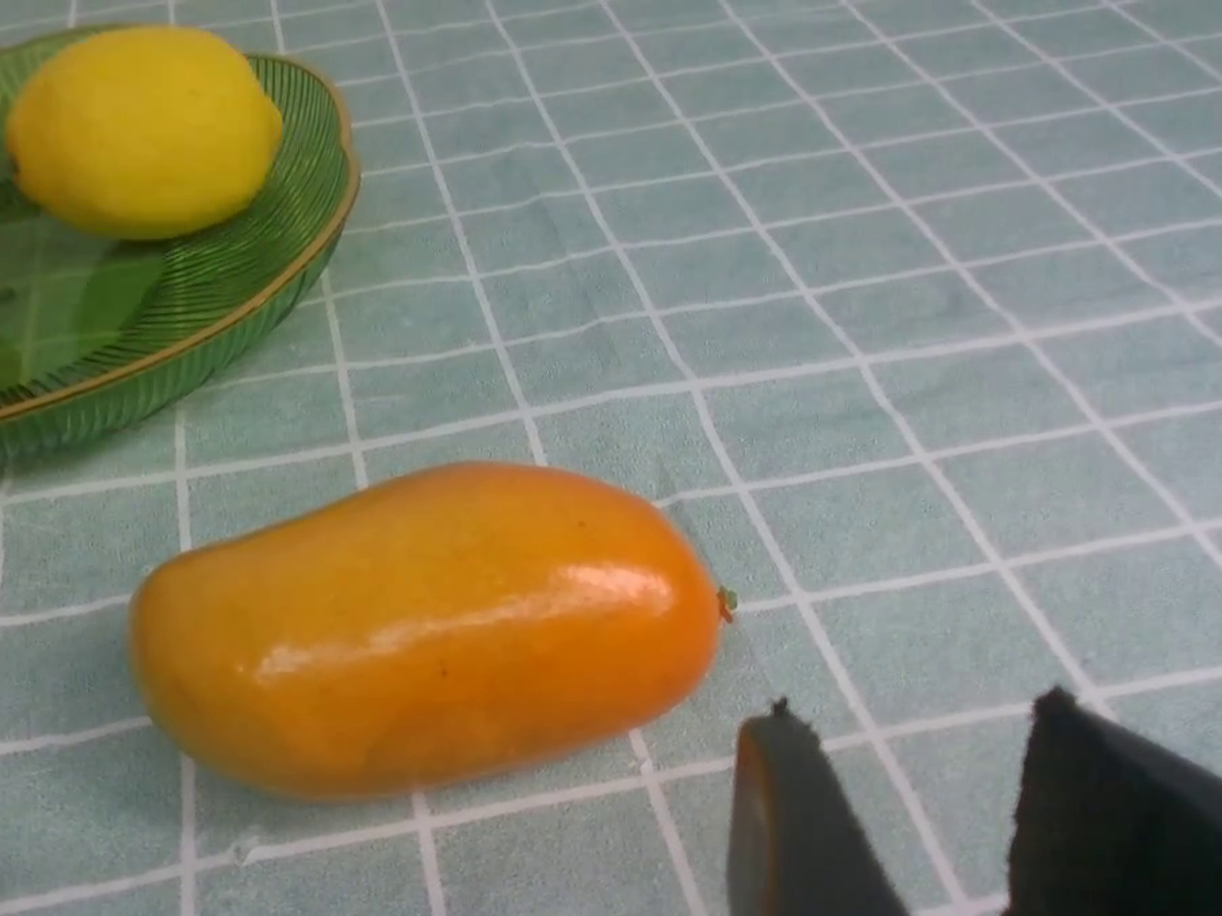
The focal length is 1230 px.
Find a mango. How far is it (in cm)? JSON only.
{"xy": [403, 645], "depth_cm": 22.6}
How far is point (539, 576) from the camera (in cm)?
23.1
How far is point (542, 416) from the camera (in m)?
0.341
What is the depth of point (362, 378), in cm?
36.3
